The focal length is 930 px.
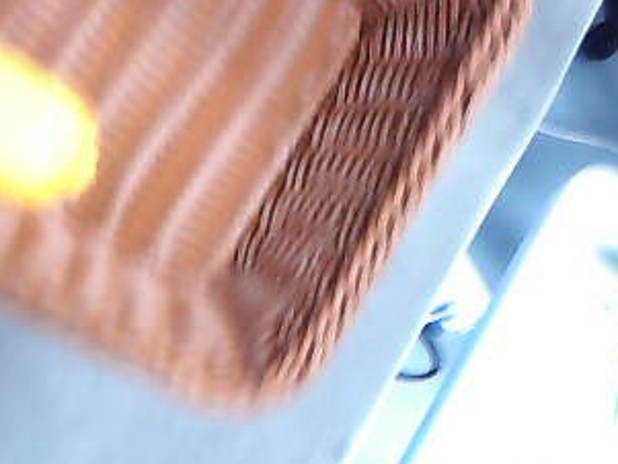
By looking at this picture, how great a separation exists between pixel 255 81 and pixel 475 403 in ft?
0.659

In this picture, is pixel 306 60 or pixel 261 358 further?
pixel 306 60

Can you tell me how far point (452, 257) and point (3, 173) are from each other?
24.5 cm

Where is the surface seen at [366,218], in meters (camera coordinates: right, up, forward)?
(0.022, 0.005, 0.374)

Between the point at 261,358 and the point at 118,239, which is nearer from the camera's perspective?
the point at 261,358

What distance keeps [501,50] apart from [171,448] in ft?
0.740

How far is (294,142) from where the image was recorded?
1.475ft

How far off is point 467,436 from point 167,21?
0.253 m

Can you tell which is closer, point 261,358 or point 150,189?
point 261,358

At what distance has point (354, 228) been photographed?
37.6 centimetres

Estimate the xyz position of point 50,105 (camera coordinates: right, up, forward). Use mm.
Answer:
(-107, 53, 384)

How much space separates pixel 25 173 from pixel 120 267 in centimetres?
5.8

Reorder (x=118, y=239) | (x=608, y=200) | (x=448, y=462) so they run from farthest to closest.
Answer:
(x=608, y=200), (x=448, y=462), (x=118, y=239)

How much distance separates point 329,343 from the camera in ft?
1.166

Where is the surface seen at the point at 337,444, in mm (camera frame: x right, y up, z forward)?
(15, -105, 457)

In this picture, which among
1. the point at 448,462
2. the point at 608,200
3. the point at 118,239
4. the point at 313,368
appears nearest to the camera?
the point at 313,368

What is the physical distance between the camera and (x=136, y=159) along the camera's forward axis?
16.86 inches

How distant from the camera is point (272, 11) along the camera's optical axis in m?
0.439

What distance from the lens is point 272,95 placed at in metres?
0.443

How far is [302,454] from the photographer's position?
1.475 feet

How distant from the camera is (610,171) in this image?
1.887ft

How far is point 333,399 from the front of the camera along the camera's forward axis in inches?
18.26

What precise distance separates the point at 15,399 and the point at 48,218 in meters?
0.087
